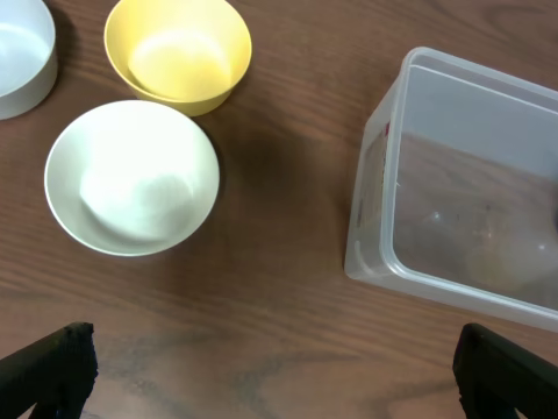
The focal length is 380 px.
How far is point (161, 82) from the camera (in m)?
0.347
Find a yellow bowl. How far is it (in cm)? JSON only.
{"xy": [178, 42], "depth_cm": 36.0}
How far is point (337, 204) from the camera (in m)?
0.349
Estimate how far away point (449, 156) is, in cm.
39.1
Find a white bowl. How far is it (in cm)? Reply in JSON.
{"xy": [131, 167], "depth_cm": 31.3}
